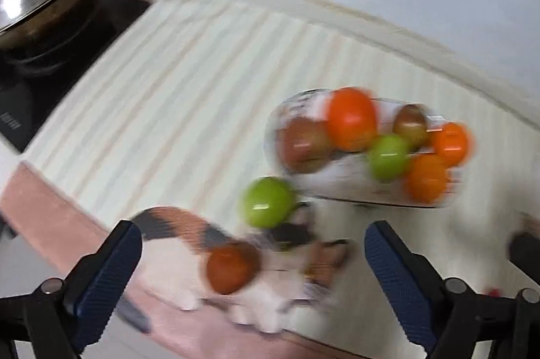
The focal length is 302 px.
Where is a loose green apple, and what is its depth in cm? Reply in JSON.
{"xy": [267, 202], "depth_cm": 30.9}
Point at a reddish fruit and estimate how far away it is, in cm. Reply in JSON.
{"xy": [231, 268], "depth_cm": 27.3}
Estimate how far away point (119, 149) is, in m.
0.393
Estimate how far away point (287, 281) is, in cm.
30.9
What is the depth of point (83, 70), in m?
0.467
